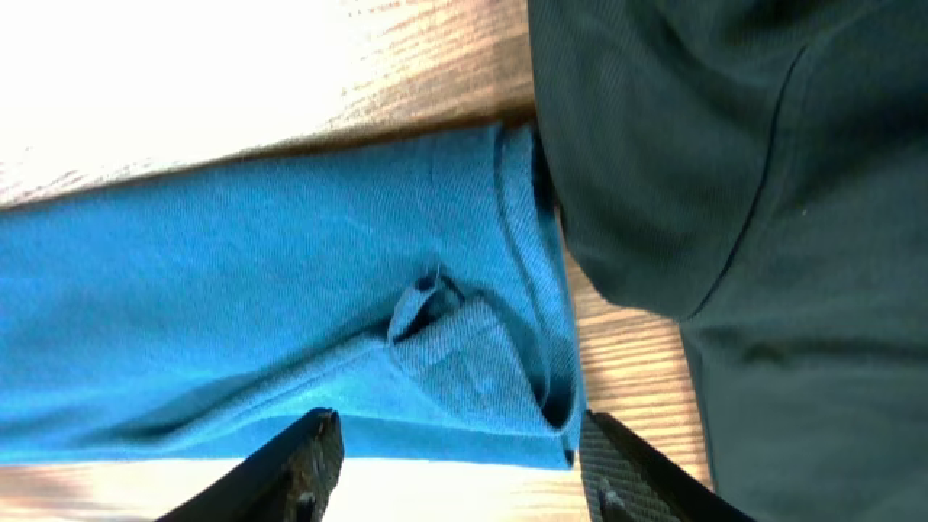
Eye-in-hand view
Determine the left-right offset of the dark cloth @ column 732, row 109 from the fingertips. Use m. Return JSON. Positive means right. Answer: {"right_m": 0.062}
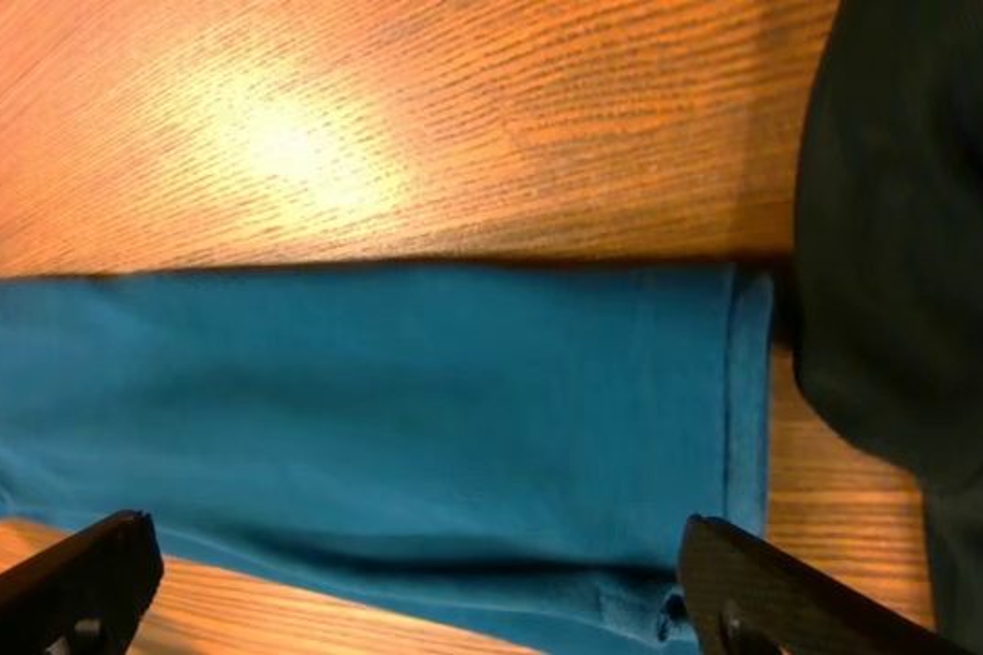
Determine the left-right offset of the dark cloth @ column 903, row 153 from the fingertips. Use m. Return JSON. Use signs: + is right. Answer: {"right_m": 0.101}
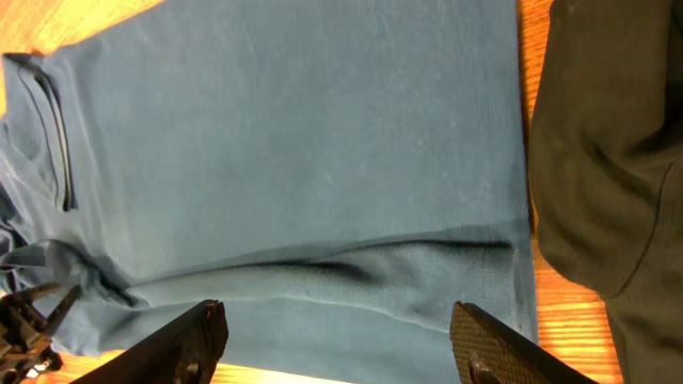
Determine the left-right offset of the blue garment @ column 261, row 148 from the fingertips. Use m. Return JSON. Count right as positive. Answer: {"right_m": -0.063}
